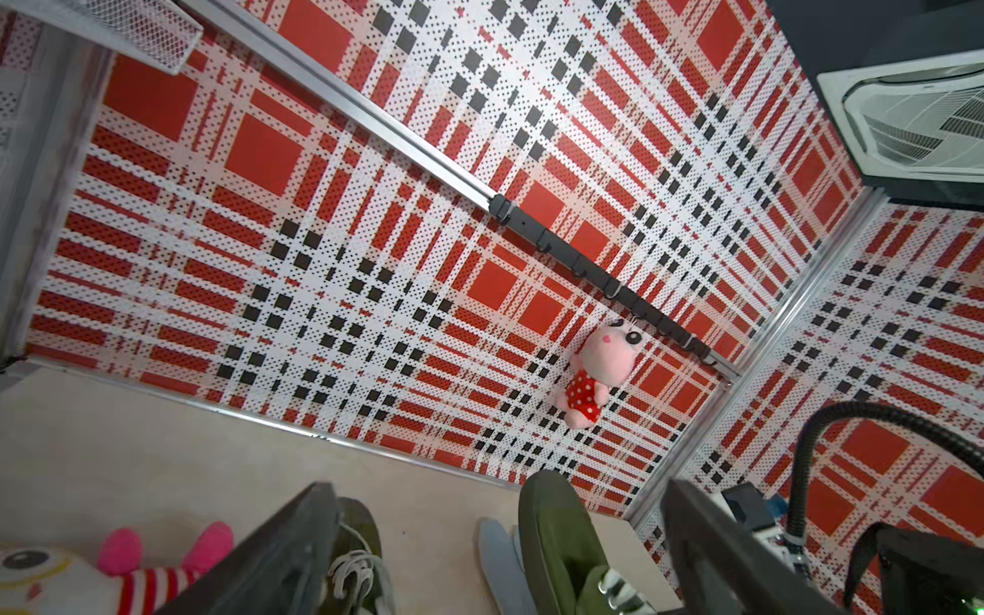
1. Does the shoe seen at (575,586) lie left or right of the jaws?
right
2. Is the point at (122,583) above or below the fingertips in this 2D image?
below
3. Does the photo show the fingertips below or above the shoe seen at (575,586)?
above
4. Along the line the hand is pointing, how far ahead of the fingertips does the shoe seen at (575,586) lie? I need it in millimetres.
94 mm
